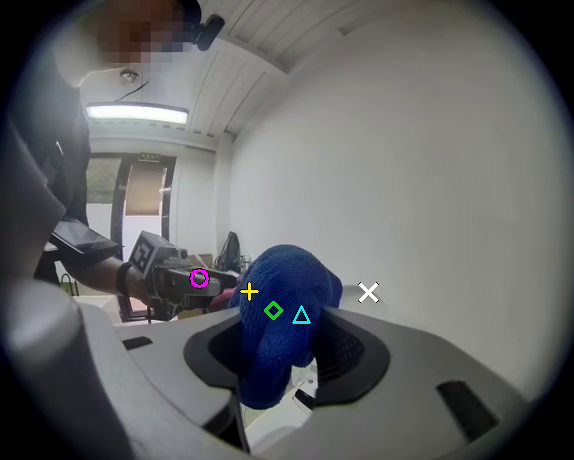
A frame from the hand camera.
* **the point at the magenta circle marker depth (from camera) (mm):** 156
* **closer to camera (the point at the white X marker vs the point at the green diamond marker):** point at the green diamond marker
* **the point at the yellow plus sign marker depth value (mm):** 55
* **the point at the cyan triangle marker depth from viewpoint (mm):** 54
